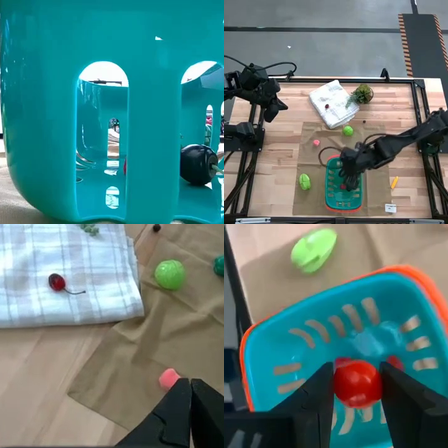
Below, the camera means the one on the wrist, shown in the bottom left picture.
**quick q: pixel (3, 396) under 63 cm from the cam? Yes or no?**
Yes.

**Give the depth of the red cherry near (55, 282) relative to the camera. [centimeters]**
Approx. 39.9 cm.

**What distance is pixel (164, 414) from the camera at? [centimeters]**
Approx. 7.1 cm.

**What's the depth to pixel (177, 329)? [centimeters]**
Approx. 43.6 cm.

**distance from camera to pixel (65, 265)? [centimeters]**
Approx. 42.5 cm.

